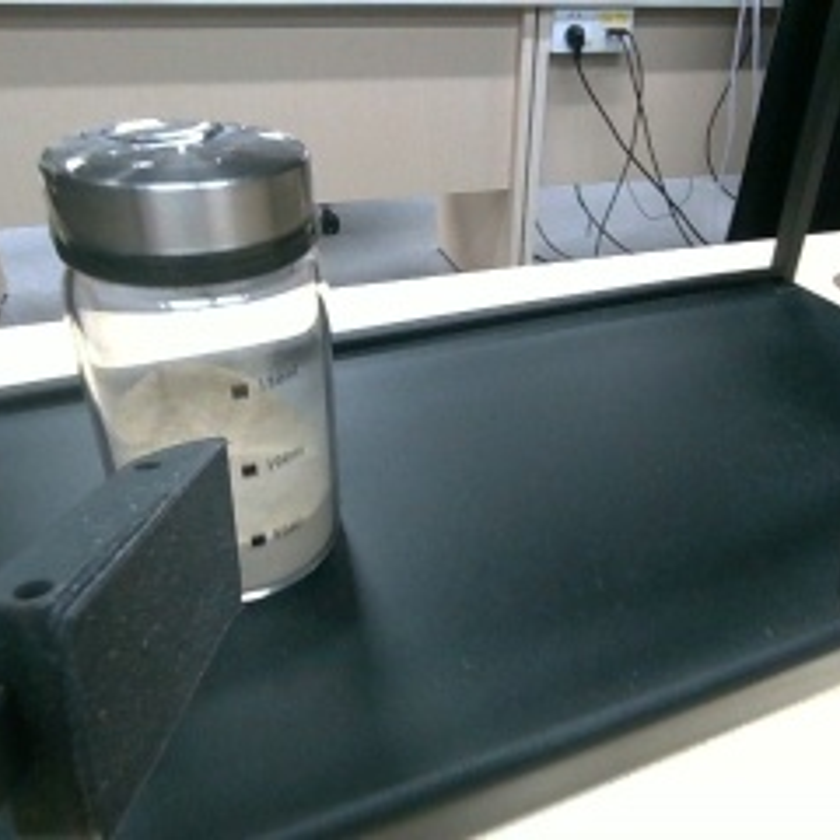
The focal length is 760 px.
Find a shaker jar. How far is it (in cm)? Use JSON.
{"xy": [176, 197], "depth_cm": 14.0}
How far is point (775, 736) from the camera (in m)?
0.177
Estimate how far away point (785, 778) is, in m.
0.168
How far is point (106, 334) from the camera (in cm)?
15.6
